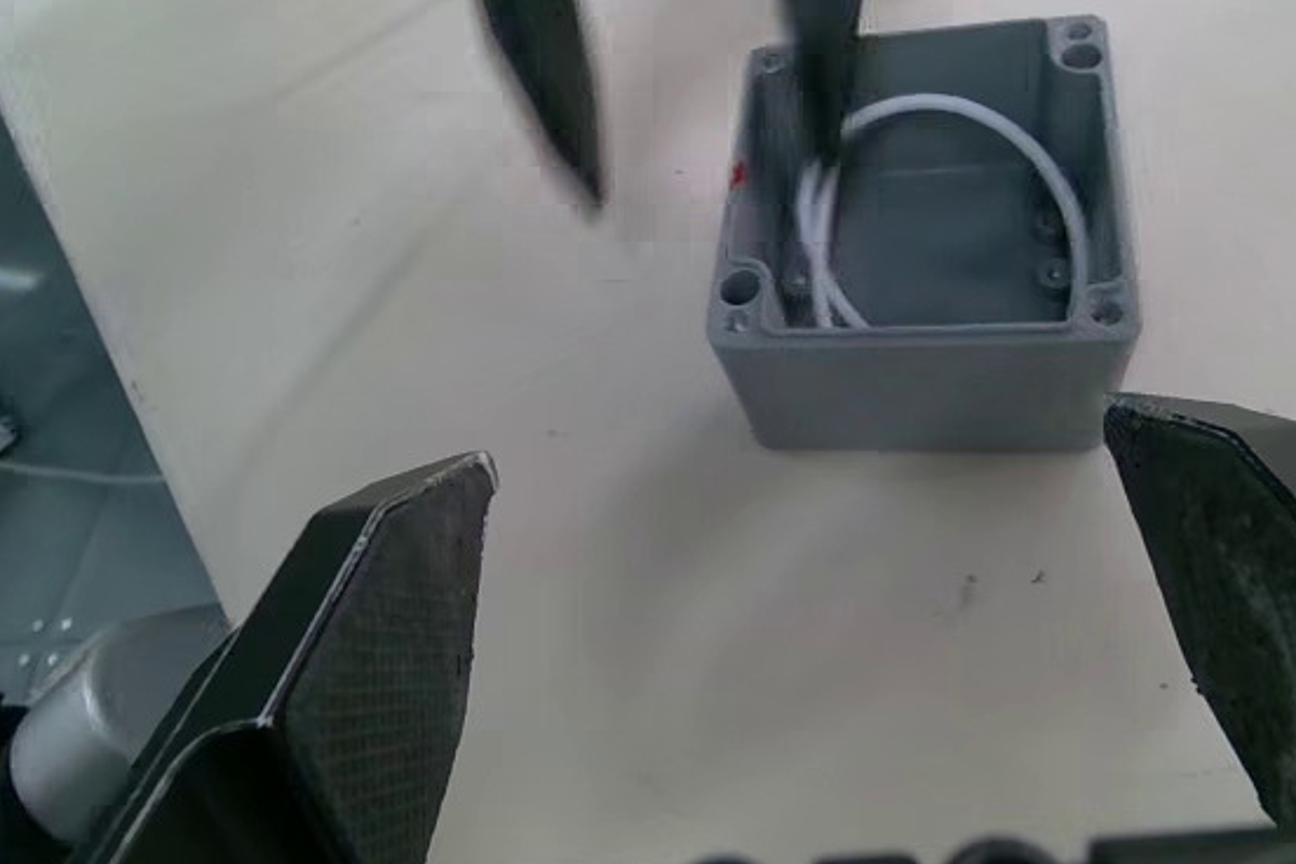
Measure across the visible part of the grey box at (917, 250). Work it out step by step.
Real span ≈ 8.4 cm
Opposite edges: (897, 35), (936, 449)
Apparent span = √((936 − 897)² + (449 − 35)²) = 416 px
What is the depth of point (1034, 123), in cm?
19.5
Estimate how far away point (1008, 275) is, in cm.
19.2
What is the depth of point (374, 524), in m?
0.076
